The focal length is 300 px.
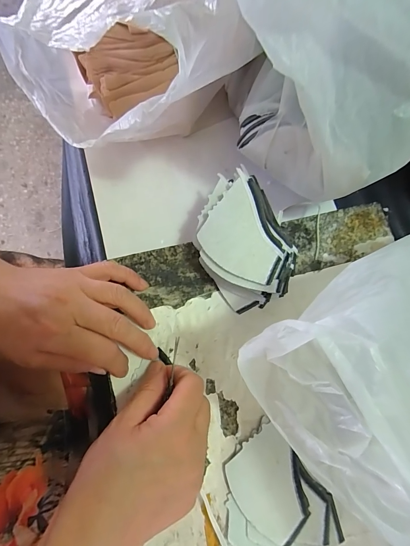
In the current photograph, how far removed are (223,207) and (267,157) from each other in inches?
2.64

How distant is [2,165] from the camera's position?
113.0cm

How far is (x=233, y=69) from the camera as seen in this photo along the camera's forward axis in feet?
0.837

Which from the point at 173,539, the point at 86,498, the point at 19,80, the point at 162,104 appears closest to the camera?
the point at 86,498

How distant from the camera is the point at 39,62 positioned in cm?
32.8

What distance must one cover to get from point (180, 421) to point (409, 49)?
277 mm

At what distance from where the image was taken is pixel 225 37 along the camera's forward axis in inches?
8.54

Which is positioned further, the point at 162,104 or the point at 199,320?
the point at 199,320

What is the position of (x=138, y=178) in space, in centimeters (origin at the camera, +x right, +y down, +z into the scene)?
(-7.5, -10.7, 33.8)

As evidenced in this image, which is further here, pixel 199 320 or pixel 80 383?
pixel 80 383

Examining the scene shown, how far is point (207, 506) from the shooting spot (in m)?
0.249

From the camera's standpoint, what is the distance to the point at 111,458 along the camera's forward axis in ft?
0.619

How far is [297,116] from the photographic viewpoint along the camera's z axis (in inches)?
9.64

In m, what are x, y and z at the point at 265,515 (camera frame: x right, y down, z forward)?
(0.049, 0.195, 0.241)

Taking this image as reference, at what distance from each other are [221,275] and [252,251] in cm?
3.3

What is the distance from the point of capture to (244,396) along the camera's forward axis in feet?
0.879

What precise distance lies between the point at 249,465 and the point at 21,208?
3.847 feet

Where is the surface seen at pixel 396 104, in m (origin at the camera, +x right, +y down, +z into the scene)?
(0.136, -0.120, 0.214)

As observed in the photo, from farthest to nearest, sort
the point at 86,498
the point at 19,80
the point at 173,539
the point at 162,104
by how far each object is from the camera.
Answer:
the point at 19,80, the point at 173,539, the point at 162,104, the point at 86,498

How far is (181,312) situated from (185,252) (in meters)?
0.058

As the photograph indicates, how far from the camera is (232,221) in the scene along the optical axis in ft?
0.854

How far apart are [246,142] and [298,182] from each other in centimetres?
6.2

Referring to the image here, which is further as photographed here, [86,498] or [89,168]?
[89,168]
